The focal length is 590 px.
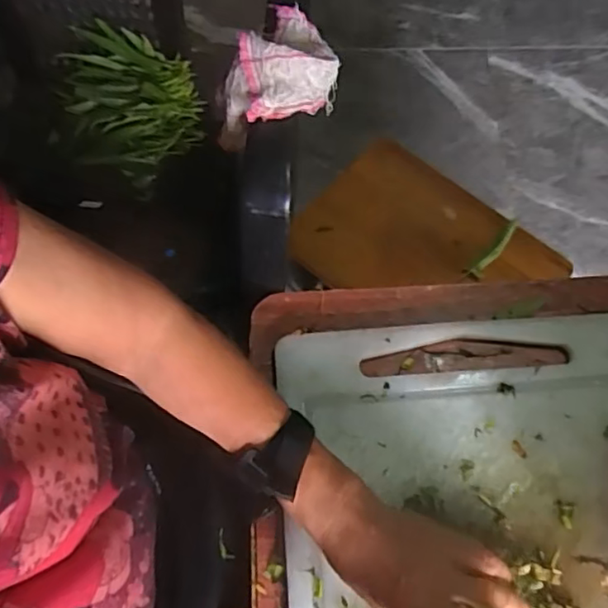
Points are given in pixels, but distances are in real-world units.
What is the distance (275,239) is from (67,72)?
1.312ft

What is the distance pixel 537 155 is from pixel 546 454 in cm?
79.8

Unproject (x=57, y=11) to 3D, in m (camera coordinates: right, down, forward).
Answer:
(-0.281, -0.333, 0.675)

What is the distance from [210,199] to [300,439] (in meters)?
0.341

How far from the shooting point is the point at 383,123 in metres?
1.166

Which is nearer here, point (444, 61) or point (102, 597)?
point (102, 597)

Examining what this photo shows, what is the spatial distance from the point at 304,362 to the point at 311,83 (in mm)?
232

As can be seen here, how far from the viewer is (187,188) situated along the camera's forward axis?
0.674 meters

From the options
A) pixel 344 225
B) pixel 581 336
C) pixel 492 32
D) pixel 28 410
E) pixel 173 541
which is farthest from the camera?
pixel 492 32

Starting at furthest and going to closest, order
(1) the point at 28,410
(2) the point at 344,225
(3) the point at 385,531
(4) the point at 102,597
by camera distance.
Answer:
(2) the point at 344,225 → (3) the point at 385,531 → (4) the point at 102,597 → (1) the point at 28,410

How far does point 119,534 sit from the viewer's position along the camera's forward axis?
1.175ft

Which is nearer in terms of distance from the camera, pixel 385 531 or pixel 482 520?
pixel 385 531

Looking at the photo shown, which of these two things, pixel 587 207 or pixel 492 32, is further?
pixel 492 32

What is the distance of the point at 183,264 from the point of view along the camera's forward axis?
0.618 meters

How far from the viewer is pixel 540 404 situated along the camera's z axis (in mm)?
514

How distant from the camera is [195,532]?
0.477 meters

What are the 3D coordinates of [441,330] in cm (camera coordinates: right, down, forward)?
(12.4, 2.4, 53.6)

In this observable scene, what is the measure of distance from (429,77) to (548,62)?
0.249 meters

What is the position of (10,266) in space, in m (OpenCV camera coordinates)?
(-0.147, -0.019, 0.298)

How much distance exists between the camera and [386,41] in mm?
1251

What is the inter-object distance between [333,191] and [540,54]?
0.681m

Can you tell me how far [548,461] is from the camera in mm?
496

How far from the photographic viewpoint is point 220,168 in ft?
2.237
